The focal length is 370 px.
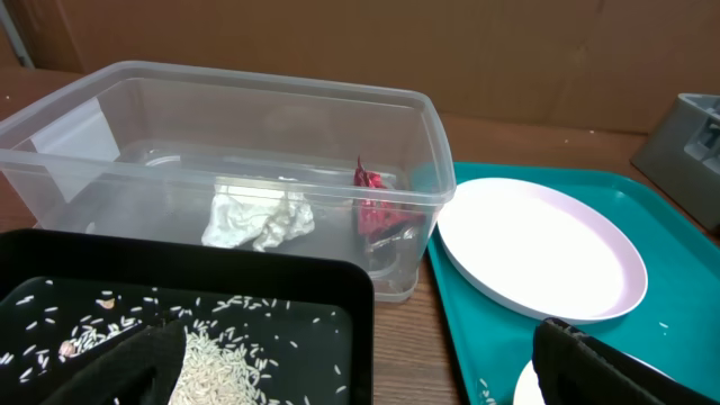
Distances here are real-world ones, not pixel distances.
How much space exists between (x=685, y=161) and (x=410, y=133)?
372 mm

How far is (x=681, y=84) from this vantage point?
569 millimetres

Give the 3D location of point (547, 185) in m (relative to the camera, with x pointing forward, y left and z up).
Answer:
(0.455, -0.232, 0.023)

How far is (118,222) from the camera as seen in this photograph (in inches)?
10.40

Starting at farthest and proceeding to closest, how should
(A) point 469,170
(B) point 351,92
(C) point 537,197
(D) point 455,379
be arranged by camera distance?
(A) point 469,170
(C) point 537,197
(B) point 351,92
(D) point 455,379

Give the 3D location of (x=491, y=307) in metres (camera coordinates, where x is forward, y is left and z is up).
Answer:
(0.298, -0.106, -0.085)

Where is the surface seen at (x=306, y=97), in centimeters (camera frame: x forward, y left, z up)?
(37.3, 5.6, 10.8)

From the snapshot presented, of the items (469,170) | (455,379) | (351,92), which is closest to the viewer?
(455,379)

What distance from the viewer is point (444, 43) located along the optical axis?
542 millimetres

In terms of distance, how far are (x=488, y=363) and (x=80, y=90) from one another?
0.390 meters

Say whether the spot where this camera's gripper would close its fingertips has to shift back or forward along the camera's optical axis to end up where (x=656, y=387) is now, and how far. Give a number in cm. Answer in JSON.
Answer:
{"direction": "back", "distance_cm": 3.5}

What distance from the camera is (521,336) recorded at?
0.279 meters

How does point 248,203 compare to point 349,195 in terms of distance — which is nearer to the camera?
point 349,195

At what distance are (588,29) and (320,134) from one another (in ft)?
1.415

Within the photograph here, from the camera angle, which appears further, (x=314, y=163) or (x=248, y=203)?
(x=314, y=163)

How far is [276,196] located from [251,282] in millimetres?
79

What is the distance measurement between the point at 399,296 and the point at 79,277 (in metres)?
0.246

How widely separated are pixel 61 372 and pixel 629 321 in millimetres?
368

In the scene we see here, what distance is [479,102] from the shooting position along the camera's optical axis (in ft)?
1.958

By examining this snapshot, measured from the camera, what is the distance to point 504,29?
0.526 meters

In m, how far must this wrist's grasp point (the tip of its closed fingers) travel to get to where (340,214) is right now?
0.152

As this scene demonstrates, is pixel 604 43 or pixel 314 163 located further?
pixel 604 43

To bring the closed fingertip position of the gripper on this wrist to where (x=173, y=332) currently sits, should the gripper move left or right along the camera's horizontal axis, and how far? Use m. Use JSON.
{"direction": "left", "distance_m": 0.046}

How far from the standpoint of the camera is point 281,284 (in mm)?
271

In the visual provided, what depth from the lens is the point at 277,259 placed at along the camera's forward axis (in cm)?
25.8

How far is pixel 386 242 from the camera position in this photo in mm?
257

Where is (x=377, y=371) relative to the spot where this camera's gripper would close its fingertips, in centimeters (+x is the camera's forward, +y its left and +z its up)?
(15.3, -1.2, -8.1)
